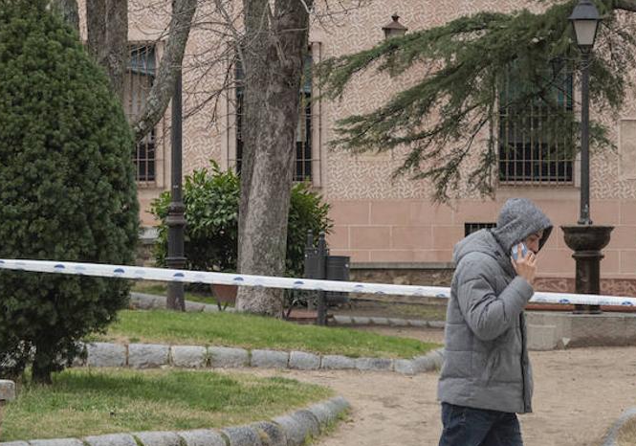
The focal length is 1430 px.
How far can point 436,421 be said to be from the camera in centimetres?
1194

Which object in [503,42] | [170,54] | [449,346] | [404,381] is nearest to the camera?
[449,346]

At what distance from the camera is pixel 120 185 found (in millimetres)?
10280

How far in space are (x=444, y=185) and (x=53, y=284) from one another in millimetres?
13819

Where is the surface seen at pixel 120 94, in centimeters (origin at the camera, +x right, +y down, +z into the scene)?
(-220, -143, 1617)

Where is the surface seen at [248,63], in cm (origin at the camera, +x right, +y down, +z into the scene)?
(-95, -218, 1971)

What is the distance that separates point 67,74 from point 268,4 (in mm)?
7540

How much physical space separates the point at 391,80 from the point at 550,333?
974 centimetres

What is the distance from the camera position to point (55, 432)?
879 centimetres

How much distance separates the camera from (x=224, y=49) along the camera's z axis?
80.5ft

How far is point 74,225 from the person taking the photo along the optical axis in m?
9.85

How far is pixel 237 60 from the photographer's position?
801 inches

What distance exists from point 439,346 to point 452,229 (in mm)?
10142

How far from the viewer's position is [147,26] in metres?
24.0

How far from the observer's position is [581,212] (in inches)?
791

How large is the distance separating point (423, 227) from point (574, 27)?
8.16m

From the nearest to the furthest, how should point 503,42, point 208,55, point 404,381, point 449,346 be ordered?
point 449,346 < point 404,381 < point 503,42 < point 208,55

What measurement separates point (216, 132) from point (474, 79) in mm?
6843

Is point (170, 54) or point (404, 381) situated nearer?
point (404, 381)

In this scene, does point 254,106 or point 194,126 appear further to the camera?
point 194,126

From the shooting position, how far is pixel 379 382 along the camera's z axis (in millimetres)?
14090

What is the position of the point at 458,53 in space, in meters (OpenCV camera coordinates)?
(2.07, -2.50, 21.08)

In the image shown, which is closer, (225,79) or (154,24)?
(225,79)
